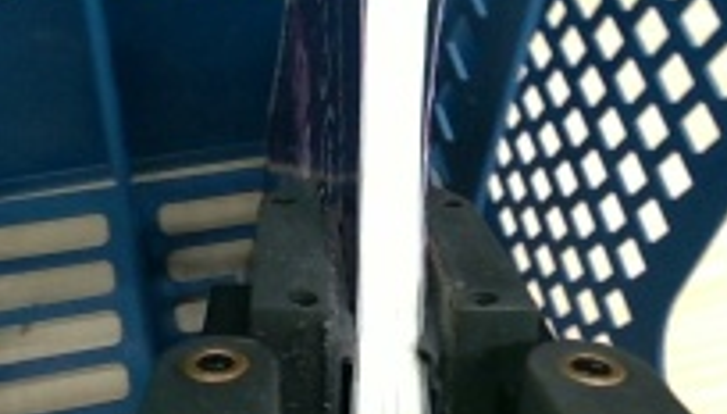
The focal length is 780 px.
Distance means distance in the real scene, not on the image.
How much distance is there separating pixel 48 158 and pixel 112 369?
3.86 inches

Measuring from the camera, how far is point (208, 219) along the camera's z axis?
14.26 inches

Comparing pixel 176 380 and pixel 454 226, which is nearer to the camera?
pixel 176 380

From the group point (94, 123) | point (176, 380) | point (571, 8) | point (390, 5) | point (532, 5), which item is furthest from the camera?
point (94, 123)

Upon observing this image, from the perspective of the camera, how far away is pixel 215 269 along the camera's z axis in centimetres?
35.3

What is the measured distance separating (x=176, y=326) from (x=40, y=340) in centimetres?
5.8

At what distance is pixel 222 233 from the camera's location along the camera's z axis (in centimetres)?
36.1

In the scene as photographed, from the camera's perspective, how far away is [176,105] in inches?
12.86

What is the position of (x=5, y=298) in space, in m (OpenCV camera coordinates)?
(-0.158, 0.040, 0.329)

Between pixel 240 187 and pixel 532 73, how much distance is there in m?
0.145

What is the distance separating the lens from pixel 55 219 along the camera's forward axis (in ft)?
1.141

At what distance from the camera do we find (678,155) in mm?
248

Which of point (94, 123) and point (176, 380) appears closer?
point (176, 380)

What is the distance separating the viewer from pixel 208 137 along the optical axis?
1.170 ft

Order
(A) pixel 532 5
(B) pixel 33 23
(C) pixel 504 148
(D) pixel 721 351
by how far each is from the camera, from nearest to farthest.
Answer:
(A) pixel 532 5
(B) pixel 33 23
(C) pixel 504 148
(D) pixel 721 351

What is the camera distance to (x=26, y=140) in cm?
32.0

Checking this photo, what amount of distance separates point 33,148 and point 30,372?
9.6cm

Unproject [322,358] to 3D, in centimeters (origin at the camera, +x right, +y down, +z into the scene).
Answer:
(-0.4, 1.6, 7.9)

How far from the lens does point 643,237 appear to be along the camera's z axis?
0.270 metres

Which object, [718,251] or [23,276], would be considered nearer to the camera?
[23,276]

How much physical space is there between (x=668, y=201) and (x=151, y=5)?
18.4cm

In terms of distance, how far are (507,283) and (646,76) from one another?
192 mm

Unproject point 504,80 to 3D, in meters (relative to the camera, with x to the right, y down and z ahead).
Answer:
(0.030, -0.027, 0.169)
